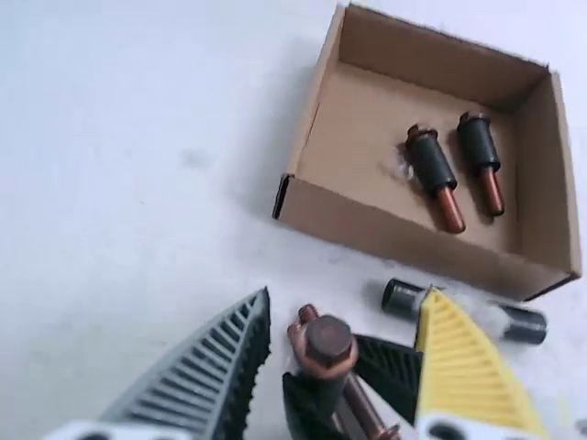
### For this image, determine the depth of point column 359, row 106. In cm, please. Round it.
The camera is 29 centimetres from point column 359, row 106.

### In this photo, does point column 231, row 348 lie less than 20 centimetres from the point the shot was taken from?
yep

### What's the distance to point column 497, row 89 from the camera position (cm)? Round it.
The camera is 30 centimetres from point column 497, row 89.

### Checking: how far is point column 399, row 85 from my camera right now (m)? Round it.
Looks like 0.31 metres.

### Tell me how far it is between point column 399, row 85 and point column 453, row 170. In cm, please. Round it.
Roughly 8 centimetres in a straight line.

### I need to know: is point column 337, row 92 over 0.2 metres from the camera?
yep

